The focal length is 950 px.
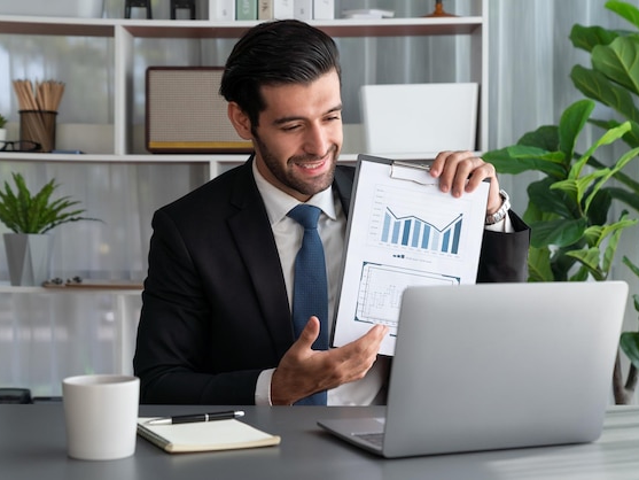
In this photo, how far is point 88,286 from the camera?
10.3 ft

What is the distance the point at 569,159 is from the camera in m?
2.97

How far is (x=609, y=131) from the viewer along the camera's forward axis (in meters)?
2.82

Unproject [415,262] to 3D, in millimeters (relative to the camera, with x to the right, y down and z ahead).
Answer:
(164, 38, 1617)

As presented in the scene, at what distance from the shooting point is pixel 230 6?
3.13m

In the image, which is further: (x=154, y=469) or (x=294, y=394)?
(x=294, y=394)

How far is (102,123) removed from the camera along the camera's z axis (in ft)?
11.4

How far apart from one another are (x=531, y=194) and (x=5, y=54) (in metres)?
1.93

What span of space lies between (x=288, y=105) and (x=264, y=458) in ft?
3.02

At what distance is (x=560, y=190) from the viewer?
9.97 ft

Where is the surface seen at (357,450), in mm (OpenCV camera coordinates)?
(44, 247, 1116)

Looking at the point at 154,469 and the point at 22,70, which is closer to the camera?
the point at 154,469

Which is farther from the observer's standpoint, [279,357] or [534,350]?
[279,357]

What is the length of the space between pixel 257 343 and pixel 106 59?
200 centimetres

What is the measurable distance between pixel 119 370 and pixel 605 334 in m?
2.32

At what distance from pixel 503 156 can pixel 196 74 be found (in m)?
1.03

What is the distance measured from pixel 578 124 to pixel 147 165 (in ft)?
5.05

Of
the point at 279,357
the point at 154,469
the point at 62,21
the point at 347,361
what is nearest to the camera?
the point at 154,469

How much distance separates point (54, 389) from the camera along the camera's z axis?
11.5 ft

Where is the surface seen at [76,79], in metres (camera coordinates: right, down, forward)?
(-0.89, -0.58, 3.47)

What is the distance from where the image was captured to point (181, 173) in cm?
350

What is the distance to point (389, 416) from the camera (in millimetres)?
1059

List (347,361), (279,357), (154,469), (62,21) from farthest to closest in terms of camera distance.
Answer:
(62,21) → (279,357) → (347,361) → (154,469)
